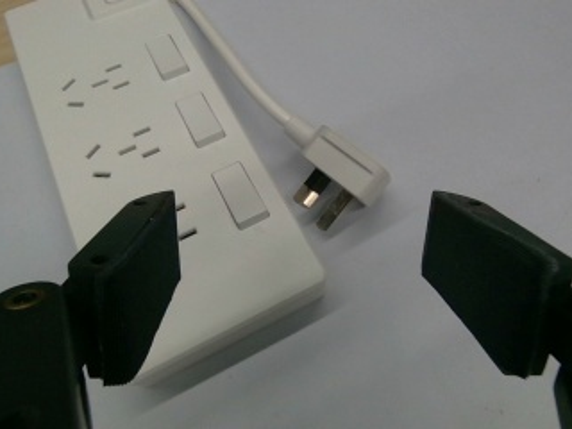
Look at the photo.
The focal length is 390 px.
Which is farther out, the point at 215,127 or the point at 254,56? The point at 254,56.
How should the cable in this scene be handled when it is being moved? It should be moved gently, without sharp bending or pulling, so that its connections are not strained.
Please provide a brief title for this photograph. Power Strip Between Gripper Jaws
From this vantage point, how far off is the point at 544,288? 2.8 inches.
For the point at 521,356 and the white plug at 340,176, which is farther from the camera? The white plug at 340,176.
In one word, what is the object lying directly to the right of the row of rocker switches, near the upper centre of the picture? Plug
